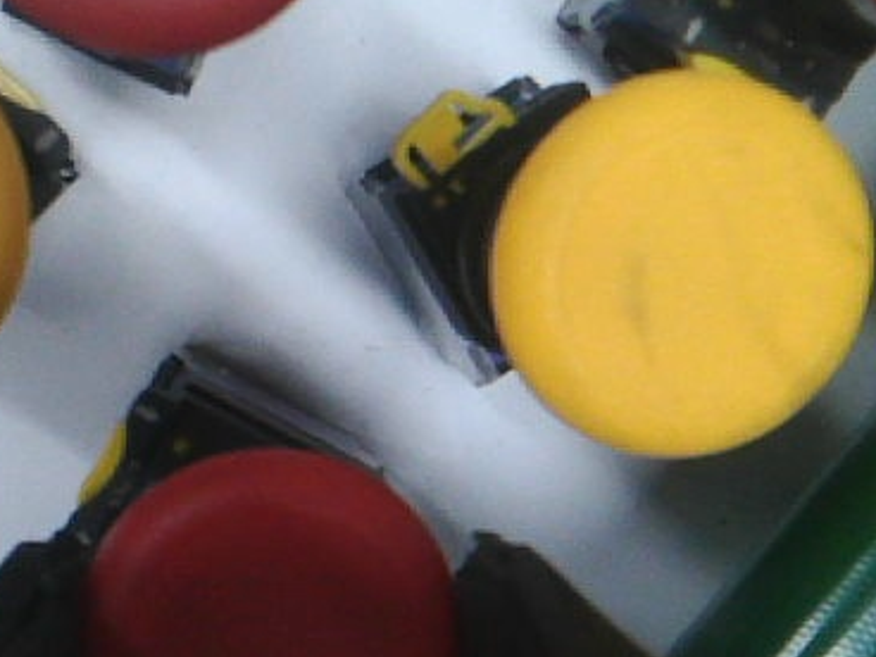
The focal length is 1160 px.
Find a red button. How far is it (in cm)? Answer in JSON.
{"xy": [263, 634], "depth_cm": 11.9}
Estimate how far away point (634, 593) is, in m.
0.201
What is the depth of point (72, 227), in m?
0.179
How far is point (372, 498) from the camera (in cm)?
12.2
